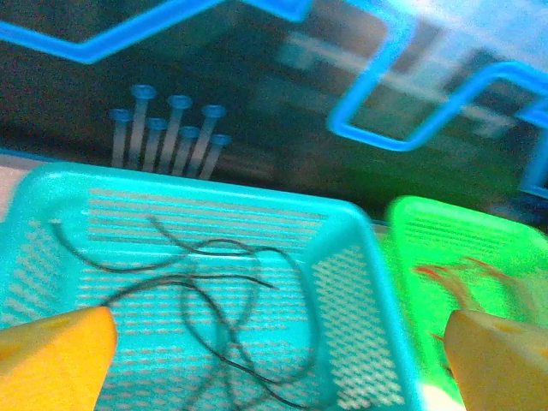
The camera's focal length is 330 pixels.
Along the camera's viewing axis, pixel (x=59, y=324) is 8 centimetres out.
In this photo, of pixel (x=528, y=306) and pixel (x=317, y=114), the more distant one is pixel (x=528, y=306).
Of pixel (x=109, y=345) and the teal basket near (x=215, y=201), the more distant from the viewpoint is the teal basket near (x=215, y=201).
